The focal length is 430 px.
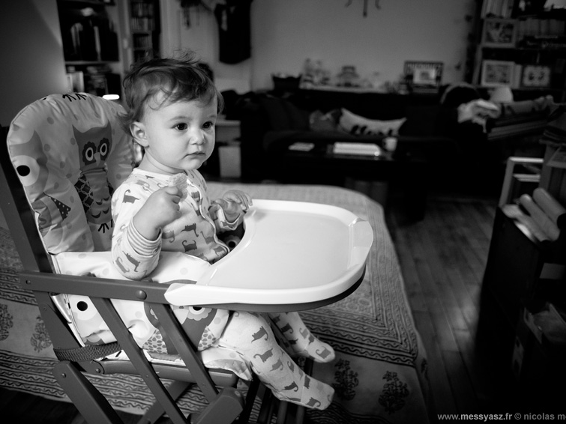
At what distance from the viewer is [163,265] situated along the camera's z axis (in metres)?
0.89

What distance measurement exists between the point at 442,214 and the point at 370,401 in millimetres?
2580

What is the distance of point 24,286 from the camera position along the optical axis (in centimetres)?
87

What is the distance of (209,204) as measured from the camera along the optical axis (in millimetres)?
1113

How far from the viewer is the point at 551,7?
188 cm

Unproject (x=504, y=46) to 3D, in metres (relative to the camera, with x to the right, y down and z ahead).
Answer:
(2.51, -1.88, 4.82)

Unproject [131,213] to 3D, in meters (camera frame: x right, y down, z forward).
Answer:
(-0.31, 0.00, 0.89)

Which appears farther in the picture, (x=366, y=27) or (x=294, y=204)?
(x=366, y=27)

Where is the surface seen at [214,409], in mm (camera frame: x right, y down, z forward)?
(-137, 398, 866)

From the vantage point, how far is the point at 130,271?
833 millimetres

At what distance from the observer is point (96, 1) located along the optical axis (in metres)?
4.00

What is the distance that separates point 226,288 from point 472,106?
4.04 meters

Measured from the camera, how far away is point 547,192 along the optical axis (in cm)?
192

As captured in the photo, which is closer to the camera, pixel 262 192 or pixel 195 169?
pixel 195 169

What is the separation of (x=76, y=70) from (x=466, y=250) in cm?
361

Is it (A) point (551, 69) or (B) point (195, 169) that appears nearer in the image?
(B) point (195, 169)

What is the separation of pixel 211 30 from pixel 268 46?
29.3 inches

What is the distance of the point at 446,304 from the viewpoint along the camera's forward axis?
7.09 ft

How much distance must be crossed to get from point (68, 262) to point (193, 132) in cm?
37

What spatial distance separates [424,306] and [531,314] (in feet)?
2.03

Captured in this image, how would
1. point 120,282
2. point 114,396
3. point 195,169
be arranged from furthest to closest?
point 114,396, point 195,169, point 120,282

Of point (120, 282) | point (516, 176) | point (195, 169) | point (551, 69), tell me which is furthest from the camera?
point (551, 69)

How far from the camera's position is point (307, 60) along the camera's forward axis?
18.0 feet
